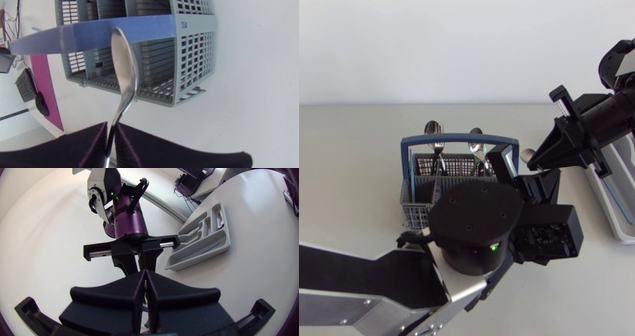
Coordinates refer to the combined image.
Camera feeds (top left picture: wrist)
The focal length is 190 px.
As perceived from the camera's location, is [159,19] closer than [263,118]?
Yes

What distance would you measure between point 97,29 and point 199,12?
13.8 cm

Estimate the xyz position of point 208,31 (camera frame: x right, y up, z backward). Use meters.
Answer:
(0.071, 0.060, -0.211)

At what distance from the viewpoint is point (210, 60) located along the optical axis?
24.3 cm

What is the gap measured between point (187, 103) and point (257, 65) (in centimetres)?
13.1

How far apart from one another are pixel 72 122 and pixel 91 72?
432 millimetres

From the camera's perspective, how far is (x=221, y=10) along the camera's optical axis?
230 mm

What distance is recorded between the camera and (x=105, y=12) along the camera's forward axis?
23.1 cm

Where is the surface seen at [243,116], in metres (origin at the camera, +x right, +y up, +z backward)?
(0.138, -0.048, -0.250)

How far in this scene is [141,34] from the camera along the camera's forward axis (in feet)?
0.420

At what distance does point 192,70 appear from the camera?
0.662 feet

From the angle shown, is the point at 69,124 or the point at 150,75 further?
the point at 69,124

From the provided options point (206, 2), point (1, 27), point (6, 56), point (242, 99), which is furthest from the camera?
point (1, 27)

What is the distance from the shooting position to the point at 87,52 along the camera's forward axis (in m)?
0.276

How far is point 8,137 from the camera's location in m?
2.244

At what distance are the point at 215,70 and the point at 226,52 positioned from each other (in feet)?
0.104

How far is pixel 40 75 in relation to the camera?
748mm
